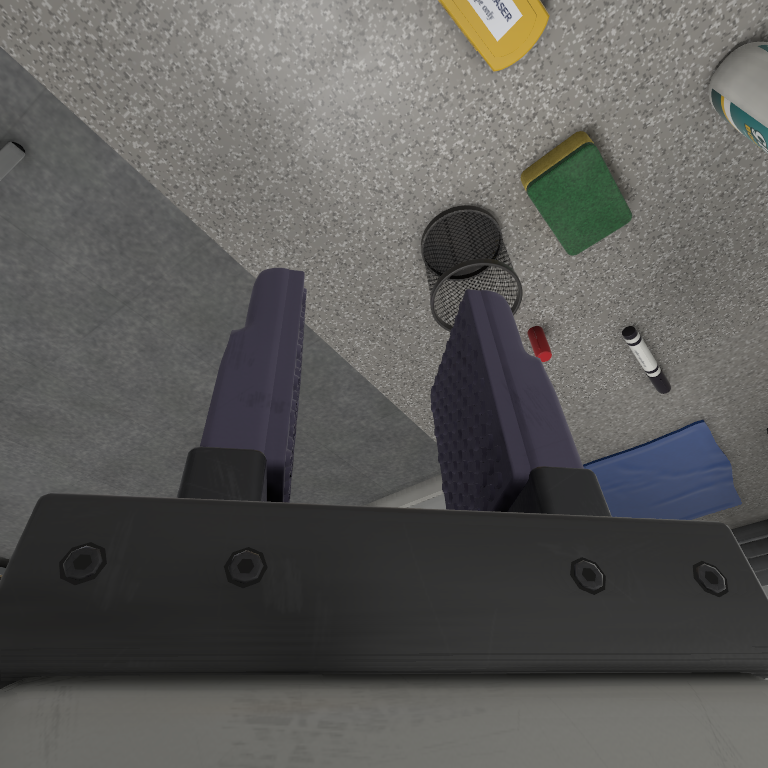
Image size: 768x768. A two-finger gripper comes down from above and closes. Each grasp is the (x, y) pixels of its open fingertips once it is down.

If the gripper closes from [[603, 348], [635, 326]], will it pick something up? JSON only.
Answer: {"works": false, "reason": "off_balance"}

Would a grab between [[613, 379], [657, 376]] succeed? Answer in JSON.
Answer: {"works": false, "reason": "finger_hits_object"}

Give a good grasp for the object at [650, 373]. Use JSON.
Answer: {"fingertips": [[630, 365], [661, 350]]}

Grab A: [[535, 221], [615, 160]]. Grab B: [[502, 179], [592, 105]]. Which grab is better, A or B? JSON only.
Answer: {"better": "A", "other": "slips"}

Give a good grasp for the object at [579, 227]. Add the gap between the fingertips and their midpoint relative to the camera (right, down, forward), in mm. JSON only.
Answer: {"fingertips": [[531, 220], [618, 161]], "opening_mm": 87, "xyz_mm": [178, -180, 482]}

